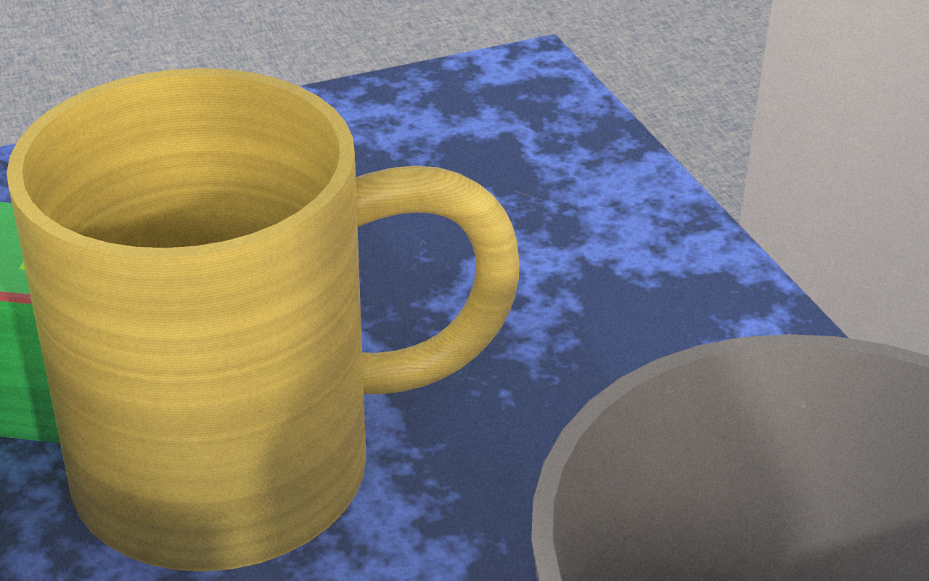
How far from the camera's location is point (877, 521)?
0.267 m

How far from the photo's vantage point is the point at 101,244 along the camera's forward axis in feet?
0.966

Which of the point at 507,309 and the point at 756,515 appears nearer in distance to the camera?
the point at 756,515

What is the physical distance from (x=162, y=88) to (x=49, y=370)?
66 millimetres

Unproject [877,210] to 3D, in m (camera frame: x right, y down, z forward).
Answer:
(0.338, -0.066, 1.288)

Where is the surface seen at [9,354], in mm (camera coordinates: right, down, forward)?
(-104, 15, 359)

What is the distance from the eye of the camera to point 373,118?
49.3cm

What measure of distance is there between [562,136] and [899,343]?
925mm

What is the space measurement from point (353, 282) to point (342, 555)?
63 millimetres

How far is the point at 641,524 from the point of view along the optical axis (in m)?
0.261

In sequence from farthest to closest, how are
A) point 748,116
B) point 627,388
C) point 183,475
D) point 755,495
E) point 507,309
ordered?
point 748,116 → point 507,309 → point 183,475 → point 755,495 → point 627,388

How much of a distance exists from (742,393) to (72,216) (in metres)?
0.161

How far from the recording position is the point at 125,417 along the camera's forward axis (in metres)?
0.319

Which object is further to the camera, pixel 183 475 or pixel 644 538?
pixel 183 475

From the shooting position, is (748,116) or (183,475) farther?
(748,116)

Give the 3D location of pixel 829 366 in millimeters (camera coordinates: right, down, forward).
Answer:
(59, 12, 255)

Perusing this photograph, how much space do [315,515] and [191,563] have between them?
2.9 centimetres

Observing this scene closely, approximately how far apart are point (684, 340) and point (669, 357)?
0.522 ft

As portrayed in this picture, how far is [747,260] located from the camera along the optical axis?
436 mm

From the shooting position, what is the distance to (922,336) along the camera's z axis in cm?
132.1

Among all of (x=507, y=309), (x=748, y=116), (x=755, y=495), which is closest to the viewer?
(x=755, y=495)

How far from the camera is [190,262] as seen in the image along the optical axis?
293mm

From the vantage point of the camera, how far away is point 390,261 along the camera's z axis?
43.4cm
